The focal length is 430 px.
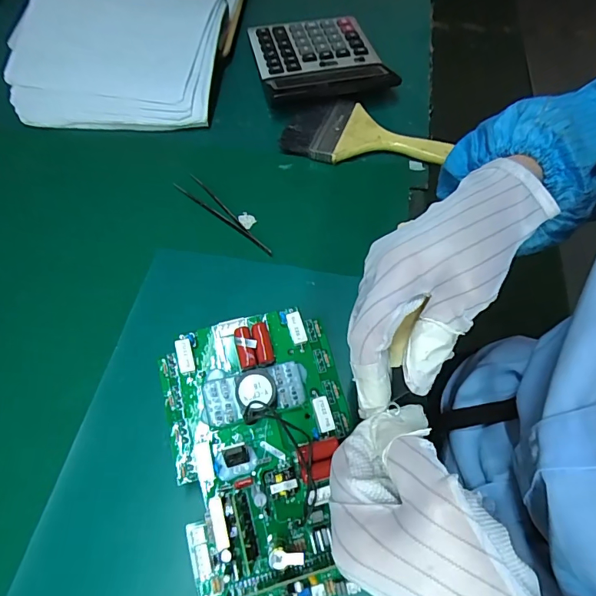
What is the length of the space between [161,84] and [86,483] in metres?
0.399

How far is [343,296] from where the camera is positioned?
1.228 feet

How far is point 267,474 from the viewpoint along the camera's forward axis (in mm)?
275

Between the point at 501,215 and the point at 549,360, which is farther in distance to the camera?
the point at 549,360

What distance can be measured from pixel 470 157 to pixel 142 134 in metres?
0.353

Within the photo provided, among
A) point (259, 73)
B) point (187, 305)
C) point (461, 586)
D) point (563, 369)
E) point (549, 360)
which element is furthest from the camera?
point (259, 73)

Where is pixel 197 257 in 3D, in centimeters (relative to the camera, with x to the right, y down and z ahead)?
(-9.0, -3.6, 38.8)

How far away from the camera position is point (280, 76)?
49.6cm

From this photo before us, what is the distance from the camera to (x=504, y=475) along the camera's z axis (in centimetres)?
33.3

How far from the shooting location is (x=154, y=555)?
278 millimetres

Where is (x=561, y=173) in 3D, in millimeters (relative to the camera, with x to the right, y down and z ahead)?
(161, -76, 263)

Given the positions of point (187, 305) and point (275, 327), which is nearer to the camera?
point (275, 327)

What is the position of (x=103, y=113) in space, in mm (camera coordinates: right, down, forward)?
(-215, -204, 478)

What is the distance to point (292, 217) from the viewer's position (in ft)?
1.357

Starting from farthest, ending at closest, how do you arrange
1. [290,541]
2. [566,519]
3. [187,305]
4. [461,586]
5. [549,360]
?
[187,305]
[549,360]
[290,541]
[566,519]
[461,586]

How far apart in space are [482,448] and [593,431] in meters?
0.173

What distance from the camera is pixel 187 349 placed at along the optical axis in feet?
0.943

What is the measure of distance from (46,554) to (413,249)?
0.289m

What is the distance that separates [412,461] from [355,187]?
310 mm

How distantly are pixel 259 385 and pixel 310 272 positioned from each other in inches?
5.77

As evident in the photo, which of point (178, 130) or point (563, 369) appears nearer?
point (563, 369)

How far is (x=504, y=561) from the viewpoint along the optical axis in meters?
0.171

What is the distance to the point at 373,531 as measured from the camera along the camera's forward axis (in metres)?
0.187
